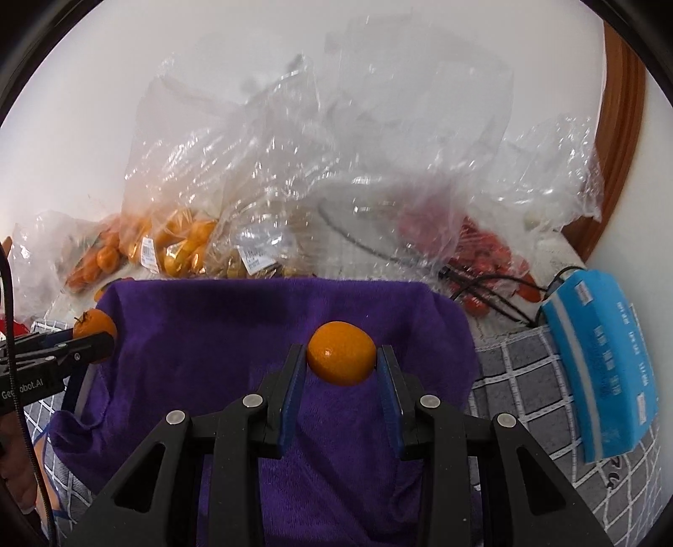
* **lens-to-surface at (226,135) distance:** 21 cm.
* **the surface at (239,257) depth value:** 23 cm.
* **farther target (the surface at (130,273), the surface at (420,193)):** The surface at (130,273).
* **estimated depth of the surface at (469,265):** 21 cm.
* **depth at the surface at (450,331):** 16 cm.
* **the surface at (221,323) depth from viewpoint:** 20 cm.
